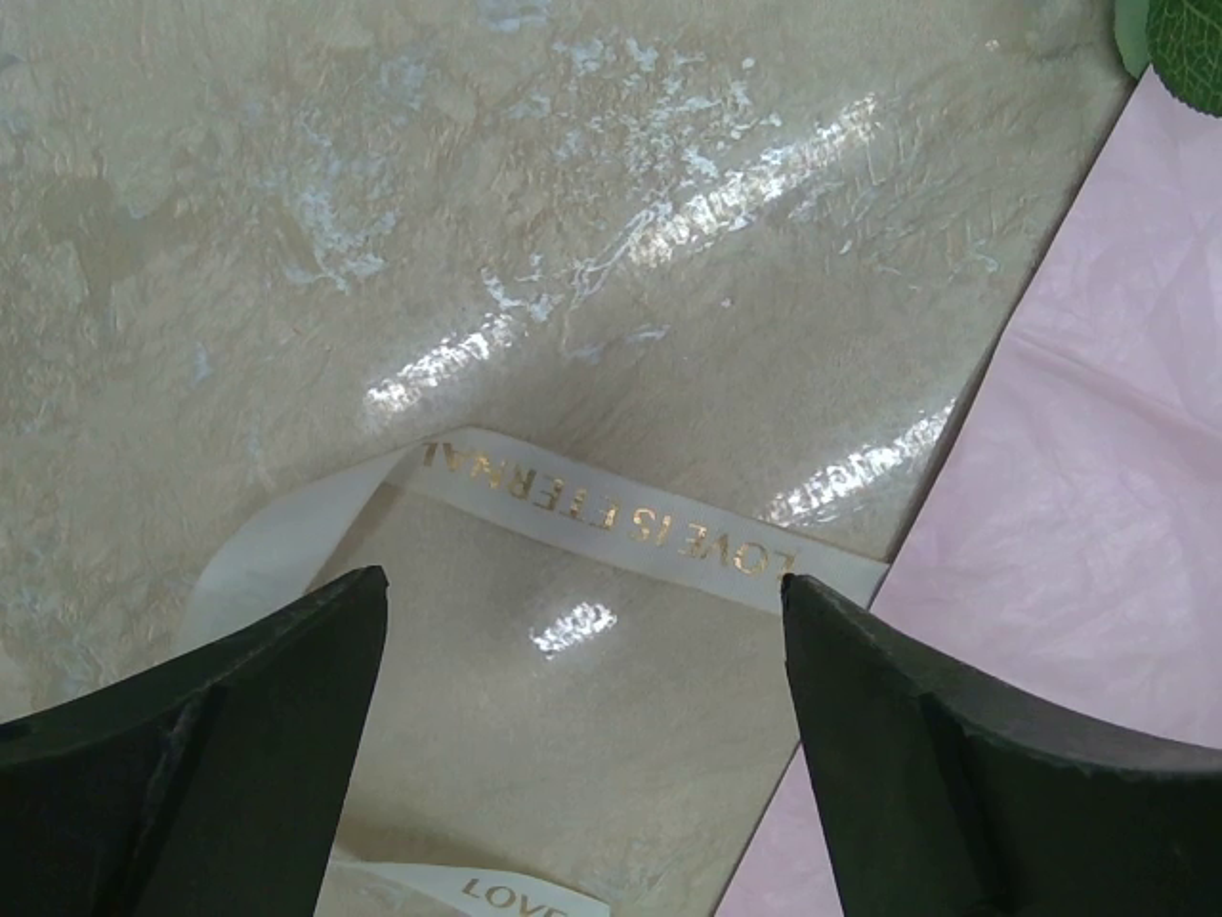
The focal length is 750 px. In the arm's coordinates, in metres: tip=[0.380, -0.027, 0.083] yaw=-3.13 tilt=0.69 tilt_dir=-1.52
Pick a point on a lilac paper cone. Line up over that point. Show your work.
Lilac paper cone: at (1058, 564)
Where the gripper would land: (600, 512)
Gap right in the image: about 0.136 m
Gap up in the image: about -0.016 m
Image right, in the arm's axes = (cos(yaw), sin(yaw)) = (cos(-3.13), sin(-3.13)) = (-1.000, -0.012)
Image up, in the arm's axes = (-sin(yaw), cos(yaw)) = (0.012, -1.000)
Move = gap right * image right + gap up * image up = 0.136 * (-1.000, -0.012) + (-0.016) * (0.012, -1.000) = (-0.136, 0.014) m
Goal = tip + move = (0.380, -0.027) + (-0.136, 0.014) = (0.244, -0.013) m
Length of the move = sqrt((-0.136)^2 + 0.014^2) = 0.137 m
Lined up to begin with (within 0.02 m)? 0.137 >= 0.02, so no
